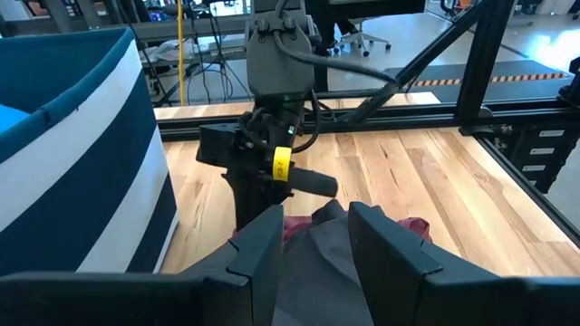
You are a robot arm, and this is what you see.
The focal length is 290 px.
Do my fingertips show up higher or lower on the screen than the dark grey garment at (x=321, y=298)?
higher
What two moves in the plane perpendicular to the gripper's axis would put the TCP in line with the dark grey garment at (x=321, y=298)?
1.4cm to the right / 13.5cm down
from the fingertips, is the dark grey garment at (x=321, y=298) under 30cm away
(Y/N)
Y
